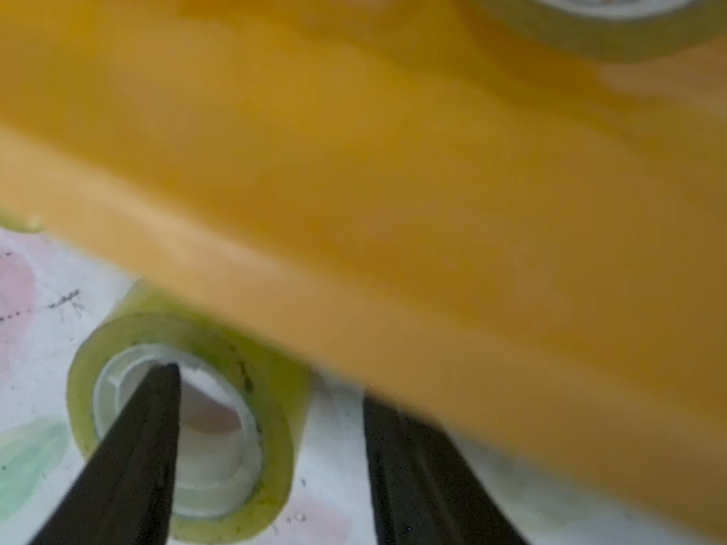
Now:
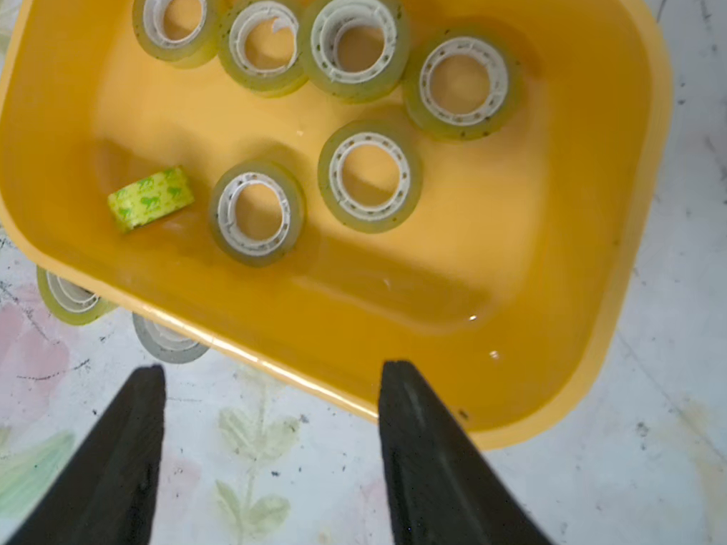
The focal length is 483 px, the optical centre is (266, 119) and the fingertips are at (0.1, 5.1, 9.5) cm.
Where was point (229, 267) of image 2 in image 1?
[480, 71]
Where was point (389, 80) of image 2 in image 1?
out of view
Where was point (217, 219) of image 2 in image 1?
out of view
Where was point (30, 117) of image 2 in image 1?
out of view
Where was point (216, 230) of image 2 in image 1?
out of view
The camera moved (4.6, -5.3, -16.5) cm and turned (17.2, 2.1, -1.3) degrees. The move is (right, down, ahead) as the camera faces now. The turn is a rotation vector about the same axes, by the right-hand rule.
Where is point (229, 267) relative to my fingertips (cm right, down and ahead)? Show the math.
Match in image 1: (480, 71)
Lens distortion: small
With the camera's turn undone = (480, 71) rotated by (-17.2, -2.1, 1.3) degrees = (462, 222)
Shift in x = 462 - 229 = 233 px
Pixels from centre = 462 - 266 = 196 px
Depth = (focal length * move right - pixels from centre * move ahead) / shift = (483 * 4.6 - 196 * (-16.5)) / 233 = (2221.8 - (-3234)) / 233 = 5455.8 / 233 = 23.4 cm
Right of the camera ~ -1.8 cm
Down from the camera ~ 6.7 cm
Offset = (right, down, depth) - fingertips = (-1.8, 6.7, 23.4) - (0.1, 5.1, 9.5) = (-1.9, 1.6, 13.9) cm
Would closing now pinch that exact spot? no
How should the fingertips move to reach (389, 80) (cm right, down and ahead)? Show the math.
Match in image 1: out of view, so can't triangulate
Depth by eye ~ 21.7 cm
Right of the camera ~ 5.5 cm
Down from the camera ~ -1.6 cm
Offset = (right, down, depth) - fingertips = (5.5, -1.6, 21.7) - (0.1, 5.1, 9.5) = (5.4, -6.7, 12.2) cm
Would closing now pinch that exact spot? no
